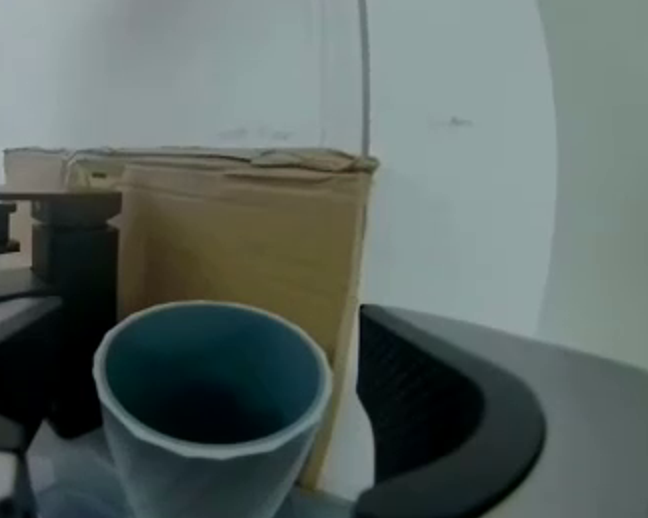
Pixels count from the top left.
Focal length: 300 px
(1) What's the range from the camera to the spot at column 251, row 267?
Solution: ~0.181 m
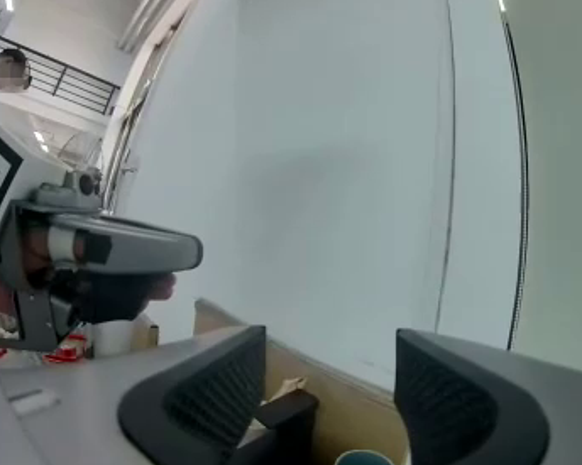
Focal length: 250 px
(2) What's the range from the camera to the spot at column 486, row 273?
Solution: ~0.272 m
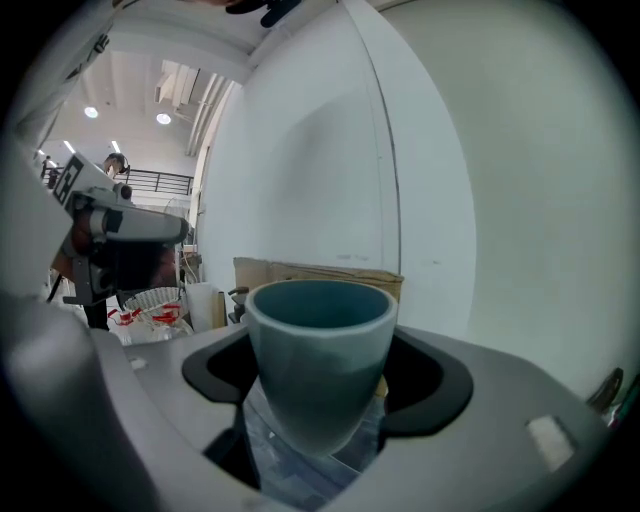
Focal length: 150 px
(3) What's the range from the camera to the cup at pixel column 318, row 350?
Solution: ~0.056 m
